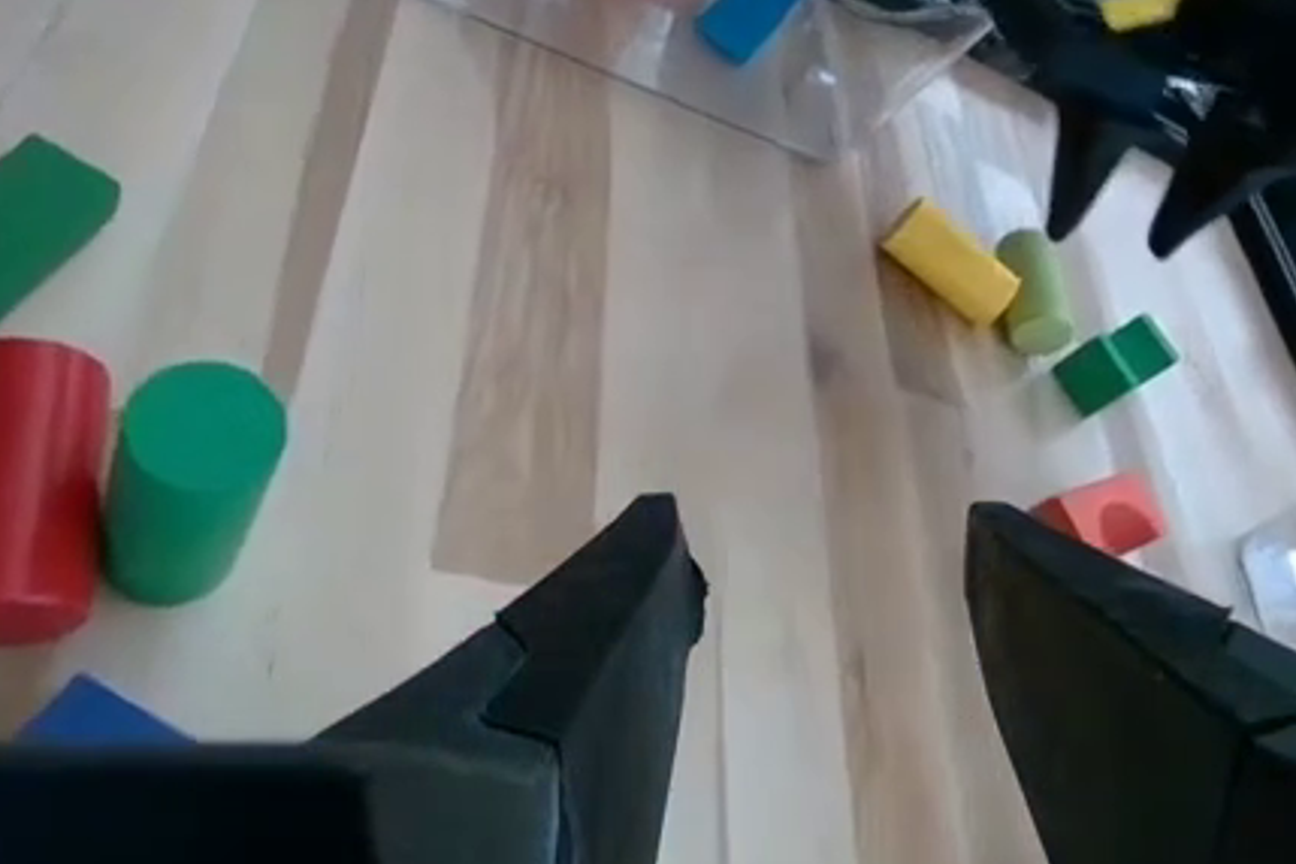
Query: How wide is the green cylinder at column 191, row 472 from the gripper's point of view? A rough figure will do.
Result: Just about 3cm.
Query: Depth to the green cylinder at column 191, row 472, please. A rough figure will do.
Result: I'd say 18cm.
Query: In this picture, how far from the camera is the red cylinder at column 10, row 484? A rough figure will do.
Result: Close to 20cm.
